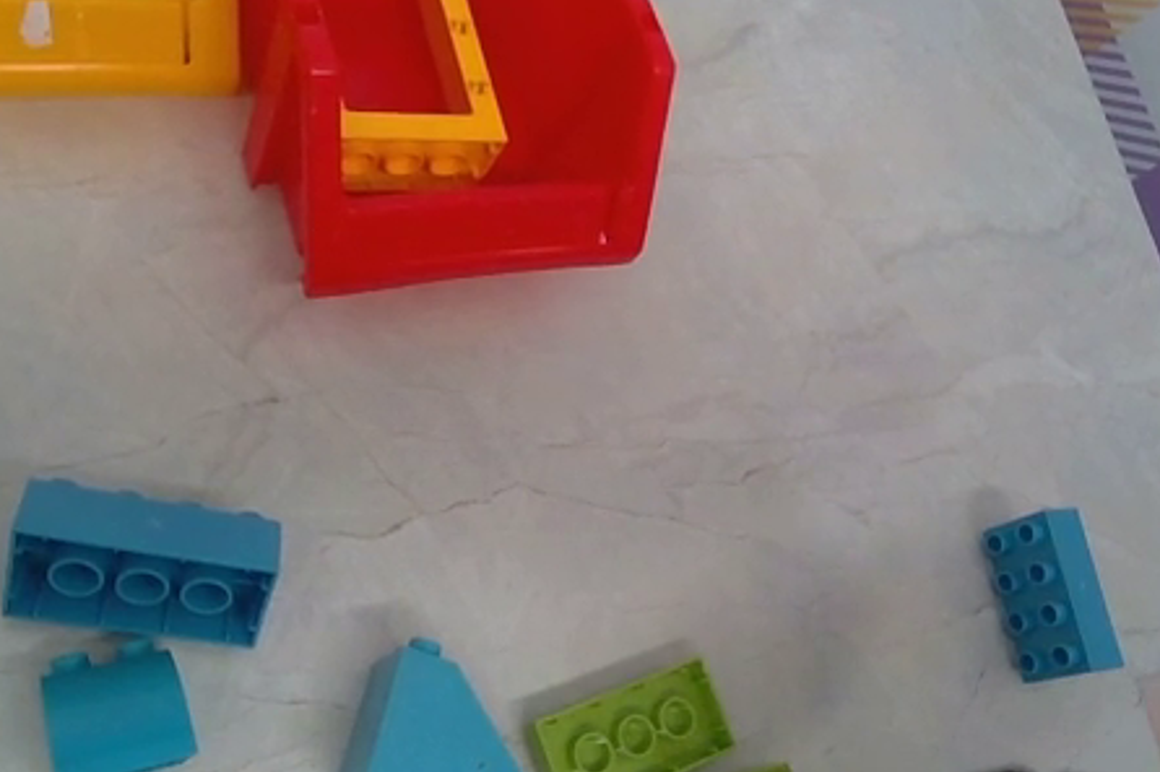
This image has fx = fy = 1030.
> Is the breadth of the lone blue brick smaller than 0.062 m?
yes
> What is the distance between the camera and the lone blue brick in meters? Reply in plain English.
Its depth is about 0.395 m.
> How long is it, the lone blue brick in meters? Reply in plain English.
It's 0.062 m long.
> Judging from the image, how far is the blue slope near (438, 742) from the lone blue brick near (1046, 591) in meters? Reply in plain English.
That's roughly 0.257 m.
